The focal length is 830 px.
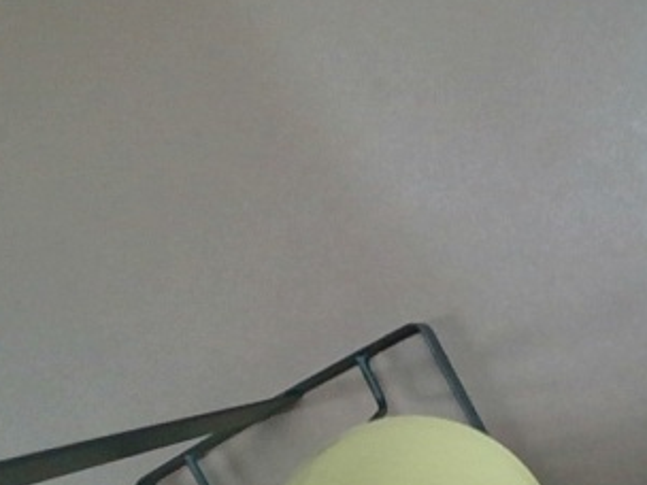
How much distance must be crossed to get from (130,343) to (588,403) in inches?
7.18

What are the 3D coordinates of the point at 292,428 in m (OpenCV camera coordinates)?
(-0.012, 0.072, 0.318)

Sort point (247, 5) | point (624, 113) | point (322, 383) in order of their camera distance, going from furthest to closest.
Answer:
point (247, 5), point (322, 383), point (624, 113)

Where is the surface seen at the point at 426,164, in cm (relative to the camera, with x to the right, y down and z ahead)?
(3.9, -2.9, 31.1)

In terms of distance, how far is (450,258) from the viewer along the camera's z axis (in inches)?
11.99

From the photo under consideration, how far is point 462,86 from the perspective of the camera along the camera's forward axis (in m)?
0.309

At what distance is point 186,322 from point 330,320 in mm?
60

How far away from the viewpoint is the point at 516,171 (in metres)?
0.300

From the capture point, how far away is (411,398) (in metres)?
0.304

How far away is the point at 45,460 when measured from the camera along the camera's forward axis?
0.184m

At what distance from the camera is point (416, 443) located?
15.9 centimetres

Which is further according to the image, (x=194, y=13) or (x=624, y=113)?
(x=194, y=13)

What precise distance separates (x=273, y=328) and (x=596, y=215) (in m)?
0.130

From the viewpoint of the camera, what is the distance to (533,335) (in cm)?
29.2

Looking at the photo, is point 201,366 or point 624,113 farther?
point 201,366

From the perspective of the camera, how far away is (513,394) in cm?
29.2

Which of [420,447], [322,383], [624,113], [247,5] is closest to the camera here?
[420,447]

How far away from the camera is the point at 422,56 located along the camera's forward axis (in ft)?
1.036

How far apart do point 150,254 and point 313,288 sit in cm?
7.1

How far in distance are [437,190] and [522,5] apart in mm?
75

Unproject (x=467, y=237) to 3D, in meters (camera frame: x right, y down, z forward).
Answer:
(0.053, -0.002, 0.303)

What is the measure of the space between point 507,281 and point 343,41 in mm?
112
